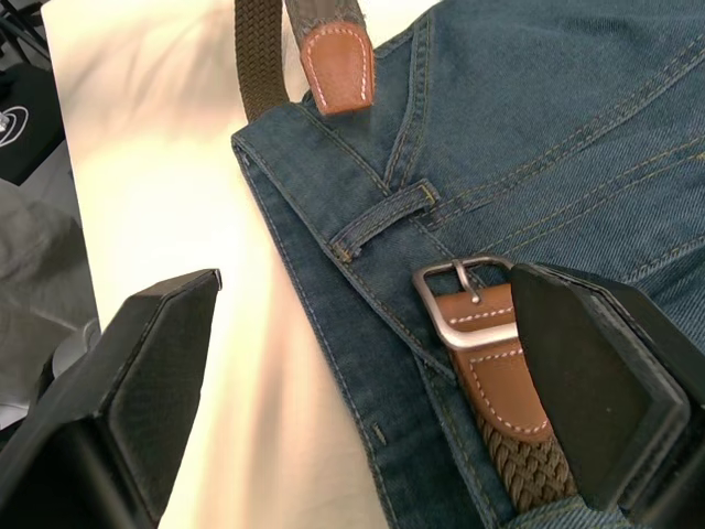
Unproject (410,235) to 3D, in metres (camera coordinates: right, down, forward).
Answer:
(0.025, -0.011, 0.191)

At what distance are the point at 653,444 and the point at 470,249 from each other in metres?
0.129

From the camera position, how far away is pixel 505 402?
136 mm

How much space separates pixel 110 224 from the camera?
29.3 centimetres

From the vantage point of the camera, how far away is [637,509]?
0.208 feet

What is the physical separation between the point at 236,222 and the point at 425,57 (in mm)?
146

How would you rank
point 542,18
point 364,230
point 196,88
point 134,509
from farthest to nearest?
1. point 196,88
2. point 542,18
3. point 364,230
4. point 134,509

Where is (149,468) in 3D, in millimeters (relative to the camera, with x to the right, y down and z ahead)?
(-31, 32, 64)

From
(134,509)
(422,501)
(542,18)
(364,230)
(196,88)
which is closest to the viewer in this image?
(134,509)

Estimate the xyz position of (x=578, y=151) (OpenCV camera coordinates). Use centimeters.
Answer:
(10.1, -4.9, 19.4)

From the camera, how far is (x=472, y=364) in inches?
5.69

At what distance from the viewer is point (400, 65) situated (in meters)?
0.256

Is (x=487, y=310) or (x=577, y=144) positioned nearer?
(x=487, y=310)

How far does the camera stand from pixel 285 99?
0.274 meters

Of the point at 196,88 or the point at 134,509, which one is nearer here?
the point at 134,509

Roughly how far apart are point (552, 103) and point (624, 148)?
46mm

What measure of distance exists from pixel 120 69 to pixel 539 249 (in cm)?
39.0

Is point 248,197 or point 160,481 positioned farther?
point 248,197

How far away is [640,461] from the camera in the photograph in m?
0.060

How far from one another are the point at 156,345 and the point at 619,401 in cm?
7.0

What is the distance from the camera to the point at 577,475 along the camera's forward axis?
0.245 feet

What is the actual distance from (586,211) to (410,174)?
0.078 meters

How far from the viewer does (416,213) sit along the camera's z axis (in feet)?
0.647
